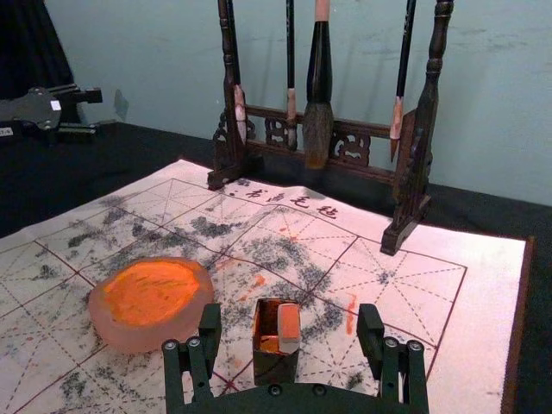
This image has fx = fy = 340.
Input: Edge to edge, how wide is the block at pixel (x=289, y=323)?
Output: about 0.012 meters
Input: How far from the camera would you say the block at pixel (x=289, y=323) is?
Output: about 0.180 meters
